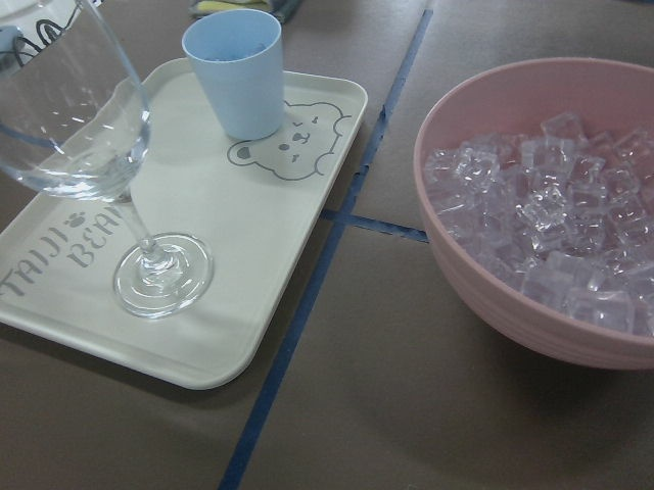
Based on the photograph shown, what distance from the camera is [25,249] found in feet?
1.17

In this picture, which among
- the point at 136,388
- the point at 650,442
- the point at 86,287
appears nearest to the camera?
the point at 650,442

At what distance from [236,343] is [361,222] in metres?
0.13

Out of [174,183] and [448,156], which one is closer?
[448,156]

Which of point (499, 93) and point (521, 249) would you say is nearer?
point (521, 249)

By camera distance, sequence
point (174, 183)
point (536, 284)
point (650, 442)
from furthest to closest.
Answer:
point (174, 183)
point (650, 442)
point (536, 284)

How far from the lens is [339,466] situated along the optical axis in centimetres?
25.4

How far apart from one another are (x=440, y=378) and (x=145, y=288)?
203 mm

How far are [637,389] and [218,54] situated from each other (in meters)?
0.38

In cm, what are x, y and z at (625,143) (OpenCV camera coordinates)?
(19.3, -6.8, 30.6)

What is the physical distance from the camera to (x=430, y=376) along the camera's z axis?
0.920 ft

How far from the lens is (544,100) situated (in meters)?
0.31

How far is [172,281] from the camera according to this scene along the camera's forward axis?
0.33 m

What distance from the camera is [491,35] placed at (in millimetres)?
497

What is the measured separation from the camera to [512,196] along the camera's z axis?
0.28 meters

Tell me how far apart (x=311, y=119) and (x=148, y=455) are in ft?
0.97

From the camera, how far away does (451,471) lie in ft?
0.82

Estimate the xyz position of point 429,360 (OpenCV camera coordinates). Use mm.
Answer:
(61, 68, 286)

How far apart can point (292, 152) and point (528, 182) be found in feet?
0.63

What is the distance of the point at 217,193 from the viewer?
381mm

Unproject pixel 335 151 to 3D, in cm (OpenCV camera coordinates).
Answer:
(0.7, -8.2, 40.2)

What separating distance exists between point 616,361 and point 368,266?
16.0 cm

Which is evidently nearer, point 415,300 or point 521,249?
point 521,249
